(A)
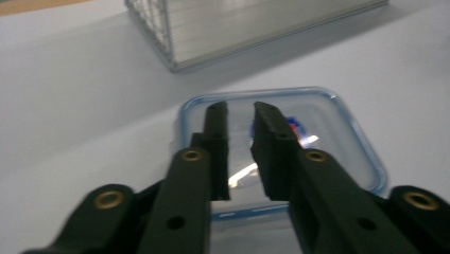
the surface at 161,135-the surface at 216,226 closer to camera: The surface at 216,226
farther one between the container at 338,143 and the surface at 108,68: The surface at 108,68
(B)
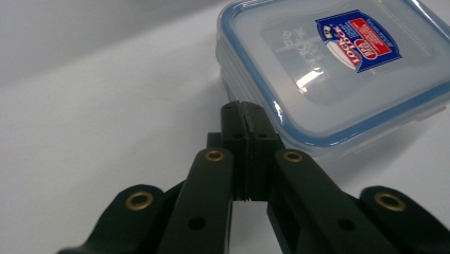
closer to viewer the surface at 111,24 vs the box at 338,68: The box at 338,68
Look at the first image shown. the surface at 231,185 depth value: 17.7 cm
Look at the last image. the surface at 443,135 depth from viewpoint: 15.6 cm
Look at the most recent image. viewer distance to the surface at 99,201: 11.6 cm
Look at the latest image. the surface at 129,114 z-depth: 13.9 cm
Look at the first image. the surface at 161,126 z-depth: 20.6 cm
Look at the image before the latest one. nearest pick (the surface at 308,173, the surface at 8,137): The surface at 308,173
